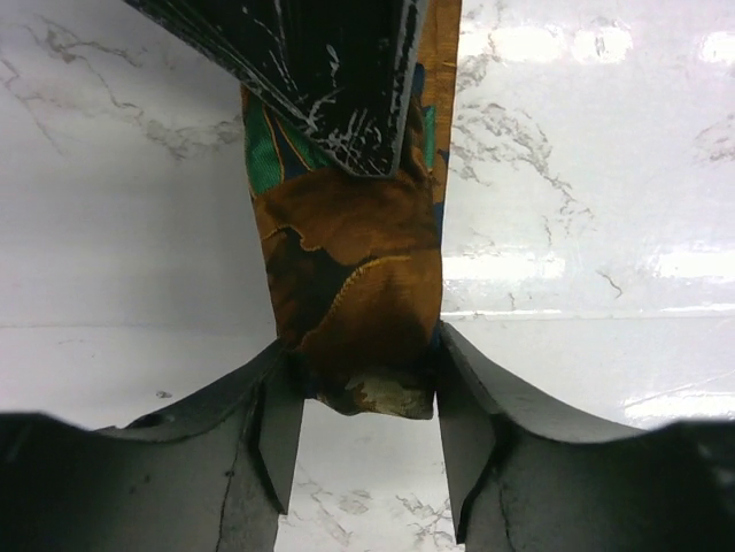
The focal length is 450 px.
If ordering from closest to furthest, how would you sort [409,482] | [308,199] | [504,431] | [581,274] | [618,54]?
[504,431]
[308,199]
[618,54]
[581,274]
[409,482]

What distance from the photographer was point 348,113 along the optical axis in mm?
95

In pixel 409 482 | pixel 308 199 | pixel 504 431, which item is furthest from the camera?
pixel 409 482

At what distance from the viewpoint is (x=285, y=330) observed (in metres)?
0.120

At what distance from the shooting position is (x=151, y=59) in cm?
12.6

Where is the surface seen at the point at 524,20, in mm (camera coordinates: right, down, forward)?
(43, -75, 129)

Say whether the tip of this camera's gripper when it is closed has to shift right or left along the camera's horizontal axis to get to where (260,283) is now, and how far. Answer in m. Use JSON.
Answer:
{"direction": "left", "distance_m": 0.036}

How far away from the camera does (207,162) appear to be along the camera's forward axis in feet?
0.444

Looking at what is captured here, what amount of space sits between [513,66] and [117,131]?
11.8 centimetres

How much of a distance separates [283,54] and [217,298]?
0.291ft

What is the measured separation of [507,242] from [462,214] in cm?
1.8

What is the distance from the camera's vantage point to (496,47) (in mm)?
131

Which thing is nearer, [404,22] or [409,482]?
[404,22]

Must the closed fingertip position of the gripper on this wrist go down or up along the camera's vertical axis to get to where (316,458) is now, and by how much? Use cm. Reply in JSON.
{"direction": "down", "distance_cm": 5.0}

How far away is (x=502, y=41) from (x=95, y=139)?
0.402ft

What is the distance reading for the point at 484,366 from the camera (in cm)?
10.5

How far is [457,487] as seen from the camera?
106 millimetres

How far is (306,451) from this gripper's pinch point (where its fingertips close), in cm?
5.7

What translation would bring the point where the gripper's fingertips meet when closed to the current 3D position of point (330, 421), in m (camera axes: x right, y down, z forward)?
(-0.015, 0.035, 0.018)

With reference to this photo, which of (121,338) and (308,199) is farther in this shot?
(121,338)

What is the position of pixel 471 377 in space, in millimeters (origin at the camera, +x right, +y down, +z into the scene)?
(21, 22, 98)

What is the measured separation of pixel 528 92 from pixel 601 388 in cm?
11.2

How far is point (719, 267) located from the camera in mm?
159

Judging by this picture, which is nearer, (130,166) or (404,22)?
(404,22)

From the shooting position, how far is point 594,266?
0.155m

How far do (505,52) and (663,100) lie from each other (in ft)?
0.174

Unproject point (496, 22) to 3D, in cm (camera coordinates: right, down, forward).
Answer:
(3.5, -7.4, 12.9)
